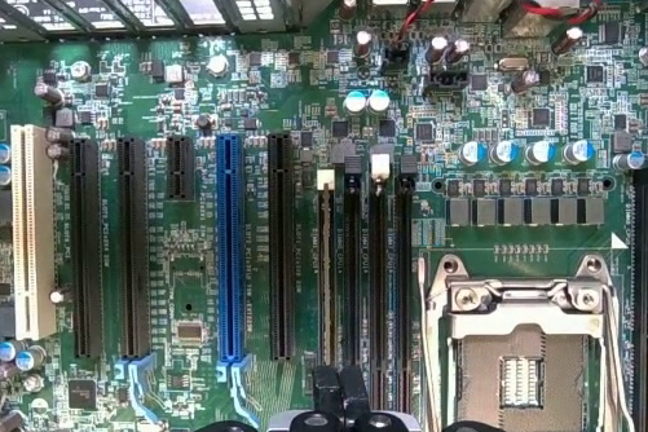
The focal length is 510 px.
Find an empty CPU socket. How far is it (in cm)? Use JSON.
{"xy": [524, 361], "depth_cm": 20.1}
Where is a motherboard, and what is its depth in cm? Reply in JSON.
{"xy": [194, 76], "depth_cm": 20.9}
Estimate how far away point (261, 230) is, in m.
0.21
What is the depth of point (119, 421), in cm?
21.5
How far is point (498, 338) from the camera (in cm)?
20.1
